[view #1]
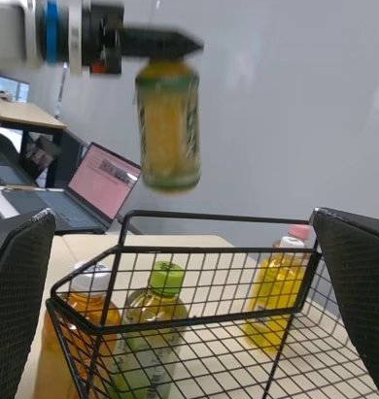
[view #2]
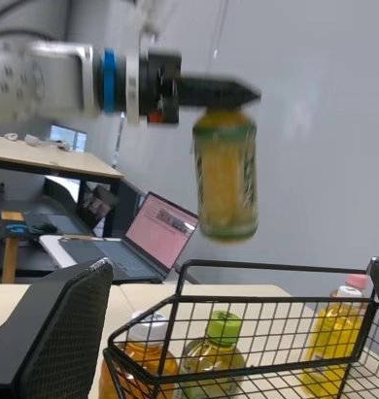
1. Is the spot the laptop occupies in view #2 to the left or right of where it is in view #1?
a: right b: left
a
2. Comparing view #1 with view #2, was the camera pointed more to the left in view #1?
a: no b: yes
a
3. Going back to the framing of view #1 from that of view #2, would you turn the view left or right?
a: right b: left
a
